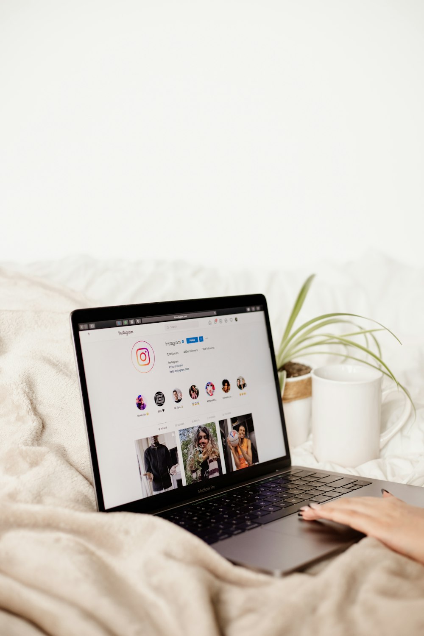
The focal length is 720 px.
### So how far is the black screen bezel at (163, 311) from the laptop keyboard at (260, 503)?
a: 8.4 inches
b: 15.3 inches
a

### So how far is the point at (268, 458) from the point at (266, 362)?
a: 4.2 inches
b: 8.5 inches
a

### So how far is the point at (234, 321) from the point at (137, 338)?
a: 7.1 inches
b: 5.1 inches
b

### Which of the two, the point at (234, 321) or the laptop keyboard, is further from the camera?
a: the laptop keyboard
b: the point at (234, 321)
b

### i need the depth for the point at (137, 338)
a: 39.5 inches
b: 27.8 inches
b

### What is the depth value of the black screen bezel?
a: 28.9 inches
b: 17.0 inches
a

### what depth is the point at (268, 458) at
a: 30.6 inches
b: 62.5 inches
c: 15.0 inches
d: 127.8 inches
a

